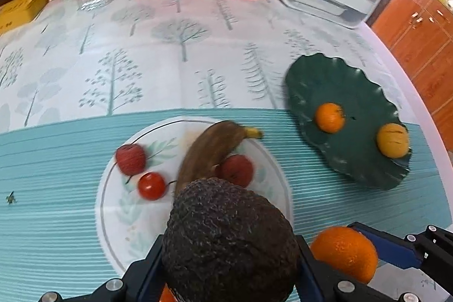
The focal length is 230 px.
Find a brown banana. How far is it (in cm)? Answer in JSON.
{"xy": [221, 138], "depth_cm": 22.3}
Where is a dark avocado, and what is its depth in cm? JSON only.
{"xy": [229, 258], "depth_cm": 7.7}
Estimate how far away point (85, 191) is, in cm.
20.7
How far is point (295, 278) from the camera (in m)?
0.090
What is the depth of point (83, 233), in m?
0.192
